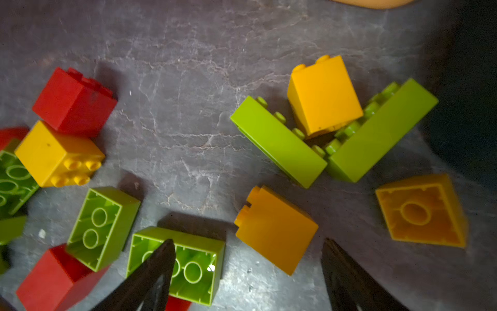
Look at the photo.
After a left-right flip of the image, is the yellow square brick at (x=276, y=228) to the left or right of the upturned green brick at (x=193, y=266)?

Left

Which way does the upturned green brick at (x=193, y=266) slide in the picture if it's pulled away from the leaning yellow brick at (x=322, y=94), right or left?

Left

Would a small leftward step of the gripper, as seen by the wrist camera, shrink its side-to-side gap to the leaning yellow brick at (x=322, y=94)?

No

